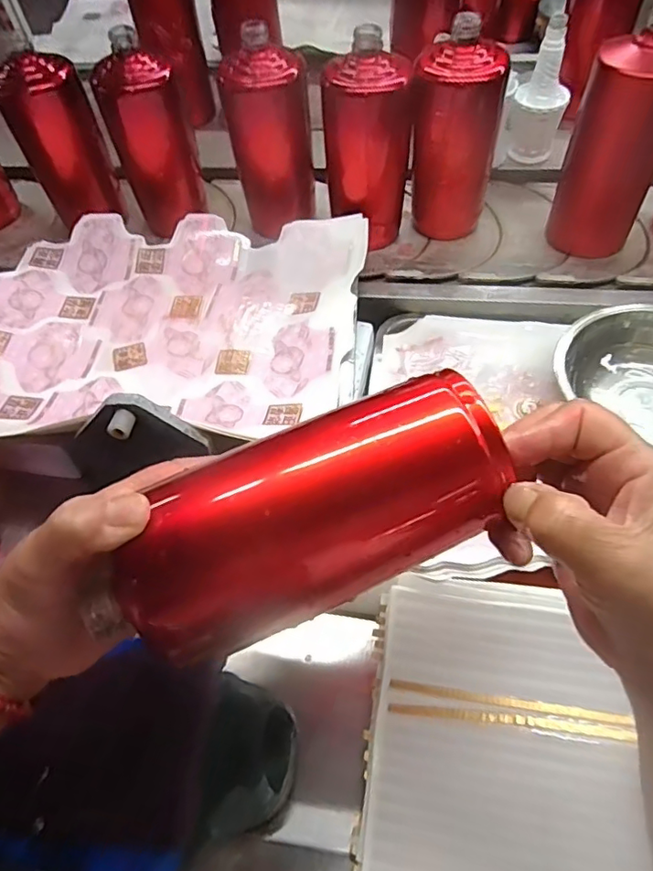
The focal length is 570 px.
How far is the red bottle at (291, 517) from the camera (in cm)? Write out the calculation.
Edge pixels: (116, 600), (500, 431)
Actual size ≈ 18.2 cm
Size in the image = √((500 − 116)² + (600 − 431)²) = 420 px
Depth = focal length × actual size ÷ size in the image = 570 × 18.2 ÷ 420 = 24.7 cm
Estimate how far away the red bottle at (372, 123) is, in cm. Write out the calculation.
Edge pixels: (370, 23), (370, 251)
Actual size ≈ 22.8 cm
Size in the image = 251 − 23 = 228 px
Depth = focal length × actual size ÷ size in the image = 570 × 22.8 ÷ 228 = 57.0 cm
